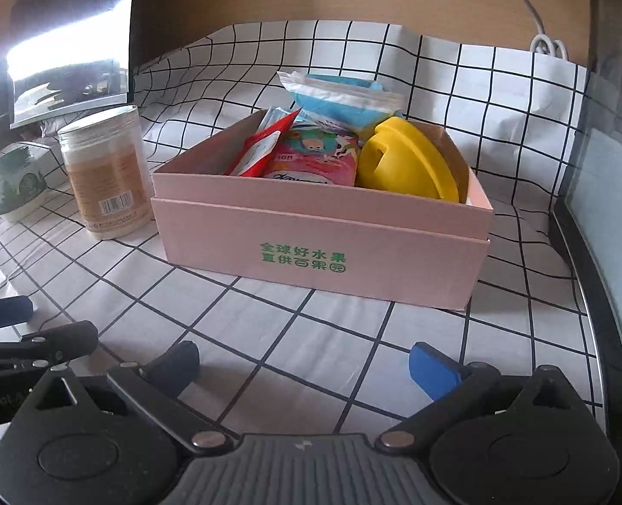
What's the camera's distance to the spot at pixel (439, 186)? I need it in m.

About 0.195 m.

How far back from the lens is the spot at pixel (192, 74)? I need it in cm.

About 42.3 cm.

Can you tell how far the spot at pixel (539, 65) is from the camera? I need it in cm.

About 20.5 cm.

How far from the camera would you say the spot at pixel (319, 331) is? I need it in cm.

About 16.6 cm.

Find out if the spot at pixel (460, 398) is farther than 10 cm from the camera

No.

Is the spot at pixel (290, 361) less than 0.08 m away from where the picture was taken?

No.

